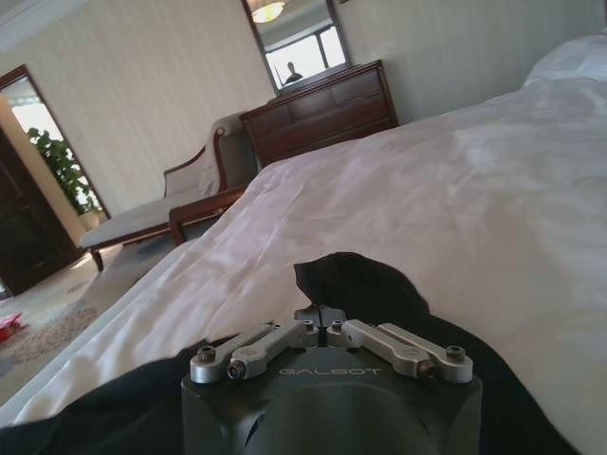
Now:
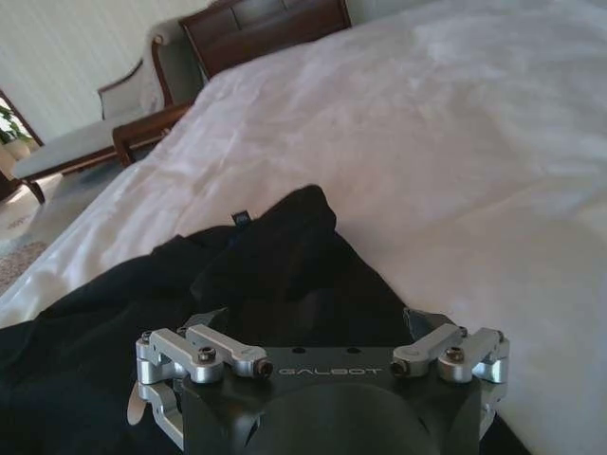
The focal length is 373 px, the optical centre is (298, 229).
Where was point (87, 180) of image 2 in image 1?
[144, 251]
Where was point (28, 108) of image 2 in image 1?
[103, 184]
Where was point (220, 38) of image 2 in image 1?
[275, 130]
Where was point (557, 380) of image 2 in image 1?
out of view
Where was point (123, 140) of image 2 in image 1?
[178, 220]
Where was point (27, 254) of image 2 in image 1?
[79, 320]
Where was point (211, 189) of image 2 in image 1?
[246, 286]
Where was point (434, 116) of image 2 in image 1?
[471, 226]
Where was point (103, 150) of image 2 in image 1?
[161, 225]
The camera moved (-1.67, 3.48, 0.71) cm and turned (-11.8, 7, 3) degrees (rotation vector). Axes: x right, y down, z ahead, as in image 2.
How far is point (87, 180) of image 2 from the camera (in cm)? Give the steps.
Same point in image 1: (144, 251)
Lens distortion: small
Without the rotation = (144, 251) rotated by (11.8, -7, -3) degrees = (85, 183)
Shift in y = 183 - 180 = 3 px, too small to triangulate
Depth ≈ 342.1 cm
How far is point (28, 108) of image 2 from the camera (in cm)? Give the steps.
Same point in image 1: (103, 184)
Lens distortion: small
Without the rotation = (103, 184) rotated by (11.8, -7, -3) degrees = (25, 109)
Shift in x = 25 - 28 = -3 px, too small to triangulate
Depth ≈ 350.5 cm
